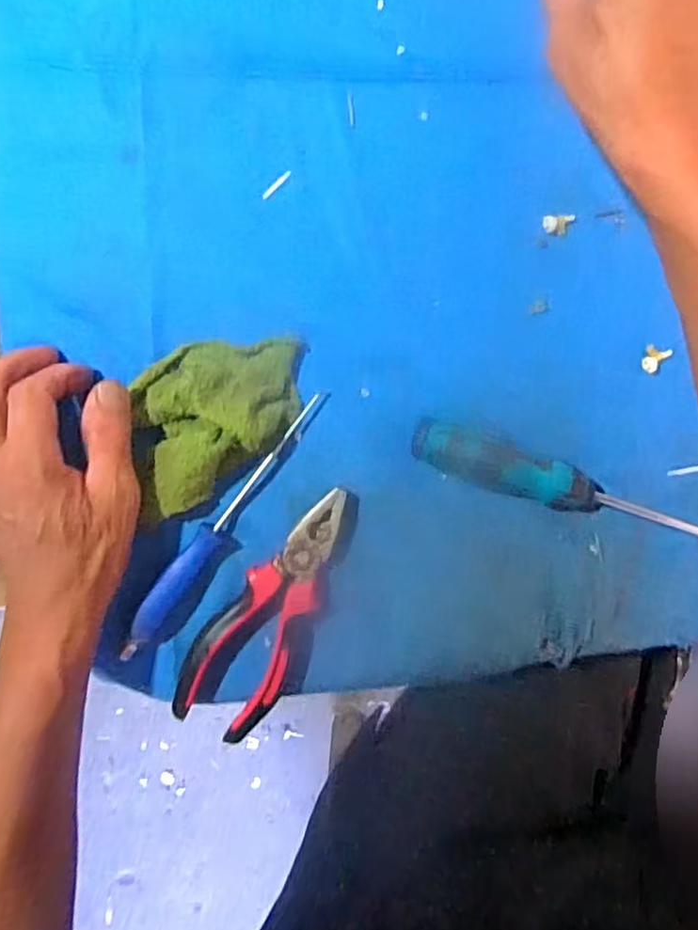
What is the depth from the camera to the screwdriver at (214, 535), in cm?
39.2
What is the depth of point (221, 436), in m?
0.37
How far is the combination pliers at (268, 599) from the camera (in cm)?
39.3
